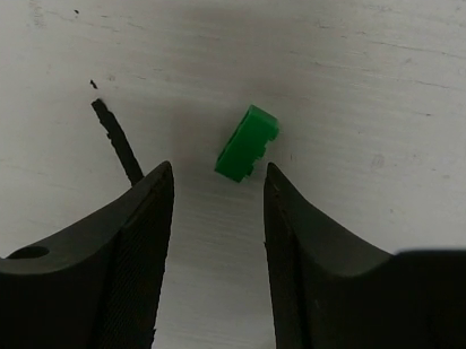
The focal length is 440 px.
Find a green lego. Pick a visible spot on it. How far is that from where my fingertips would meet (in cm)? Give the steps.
Where the fingertips would meet: at (217, 174), depth: about 14.9 cm
Green lego: at (257, 129), depth: about 13.9 cm
Ahead = object depth - fingertip depth = 13.9 - 14.9 = -1.0 cm
Right of the fingertips: about 1.3 cm
Down from the fingertips: about -1.5 cm
Distance = sqrt(ahead^2 + right^2 + down^2) = sqrt((-1.0)^2 + 1.3^2 + (-1.5)^2) = 2.2 cm
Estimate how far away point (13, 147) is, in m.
0.16
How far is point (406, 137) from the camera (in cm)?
14.2
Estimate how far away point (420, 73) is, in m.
0.13
